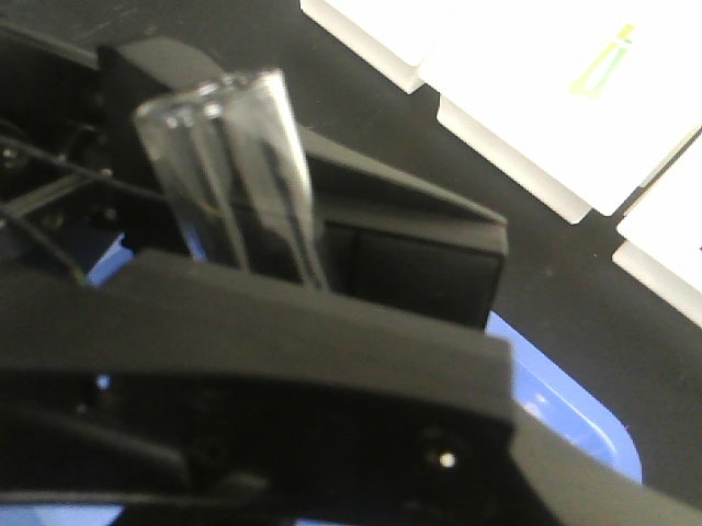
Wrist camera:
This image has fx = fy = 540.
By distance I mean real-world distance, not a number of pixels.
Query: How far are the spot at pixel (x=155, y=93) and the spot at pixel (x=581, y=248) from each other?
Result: 35.3 centimetres.
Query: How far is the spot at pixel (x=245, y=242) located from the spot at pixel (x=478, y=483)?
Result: 5.6 centimetres.
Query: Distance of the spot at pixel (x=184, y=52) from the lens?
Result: 11.8 centimetres.
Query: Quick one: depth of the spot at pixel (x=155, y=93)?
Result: 10.4 centimetres.
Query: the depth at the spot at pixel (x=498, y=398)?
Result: 6.0 centimetres.
